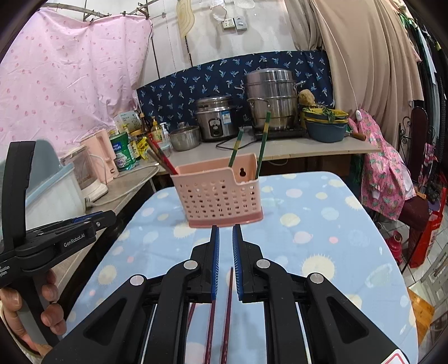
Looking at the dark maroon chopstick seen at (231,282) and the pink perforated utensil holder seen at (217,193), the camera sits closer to the dark maroon chopstick.
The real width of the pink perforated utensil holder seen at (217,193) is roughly 180 millimetres.
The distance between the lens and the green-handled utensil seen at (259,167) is 342 millimetres.
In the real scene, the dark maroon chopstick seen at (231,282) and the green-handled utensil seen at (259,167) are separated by 225 millimetres, point to point.
